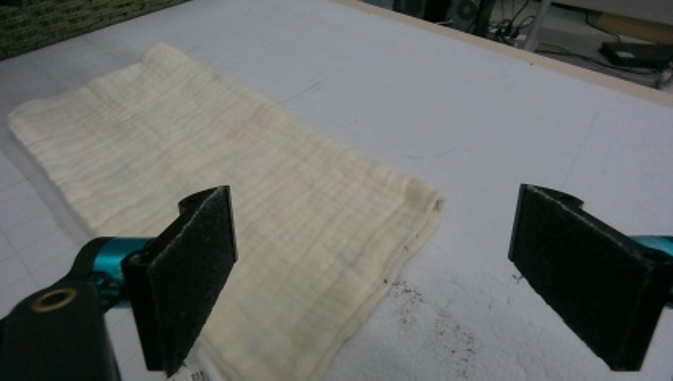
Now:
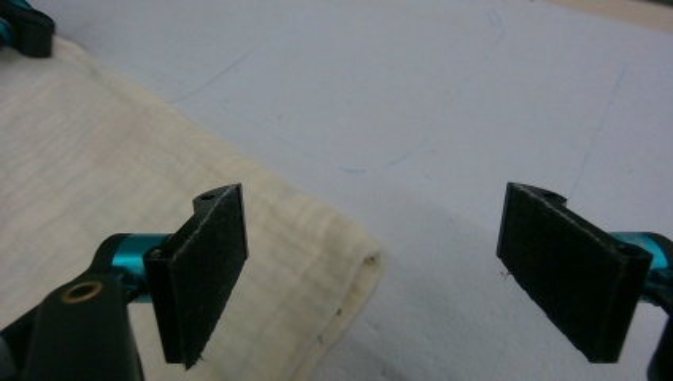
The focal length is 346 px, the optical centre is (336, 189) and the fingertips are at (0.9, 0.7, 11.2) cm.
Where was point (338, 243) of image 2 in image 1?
[418, 192]
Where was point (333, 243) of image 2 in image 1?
[413, 193]
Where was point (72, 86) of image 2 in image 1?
[198, 84]
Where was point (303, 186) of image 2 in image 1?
[383, 161]
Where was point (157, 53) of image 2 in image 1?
[260, 70]
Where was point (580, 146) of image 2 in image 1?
[568, 157]
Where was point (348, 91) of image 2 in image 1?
[405, 107]
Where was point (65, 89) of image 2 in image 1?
[193, 86]
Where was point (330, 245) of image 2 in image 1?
[411, 195]
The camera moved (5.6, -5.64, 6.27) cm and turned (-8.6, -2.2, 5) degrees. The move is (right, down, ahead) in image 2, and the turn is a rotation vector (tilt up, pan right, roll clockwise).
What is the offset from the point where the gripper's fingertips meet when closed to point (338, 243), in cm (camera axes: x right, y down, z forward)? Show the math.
In image 1: (418, 192)
Lens distortion: small
With the camera's turn undone = (418, 192) rotated by (8.6, 2.2, -5) degrees = (431, 132)
Parallax in y = 132 - 243 = -111 px
Pixels from centre = 132 - 189 = -57 px
Depth = (focal length * move down - pixels from centre * move ahead) / parallax = (346 * (-5.64) - (-57) * 6.27) / (-111) = (-1951.44 - (-357.39)) / (-111) = -1594.05 / (-111) = 14.4 cm
Right of the camera = (x - centre x) * depth / focal length = (338 - 336) * 14.4 / 346 = 0.1 cm
Down from the camera = (y - centre y) * depth / focal length = (243 - 189) * 14.4 / 346 = 2.2 cm
From the fingertips = (right, down, depth) - fingertips = (0.1, 2.2, 14.4) - (0.9, 0.7, 11.2) = (-0.8, 1.5, 3.2) cm
Between the fingers? no
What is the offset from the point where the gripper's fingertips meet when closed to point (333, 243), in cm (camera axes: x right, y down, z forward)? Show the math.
In image 1: (413, 193)
Lens distortion: small
With the camera's turn undone = (413, 193) rotated by (8.6, 2.2, -5) degrees = (426, 133)
Parallax in y = 133 - 243 = -110 px
Pixels from centre = 133 - 189 = -56 px
Depth = (focal length * move down - pixels from centre * move ahead) / parallax = (346 * (-5.64) - (-56) * 6.27) / (-110) = (-1951.44 - (-351.12)) / (-110) = -1600.32 / (-110) = 14.5 cm
Right of the camera = (x - centre x) * depth / focal length = (333 - 336) * 14.5 / 346 = -0.1 cm
Down from the camera = (y - centre y) * depth / focal length = (243 - 189) * 14.5 / 346 = 2.3 cm
From the fingertips = (right, down, depth) - fingertips = (-0.1, 2.3, 14.5) - (0.9, 0.7, 11.2) = (-1.0, 1.6, 3.3) cm
Between the fingers? no
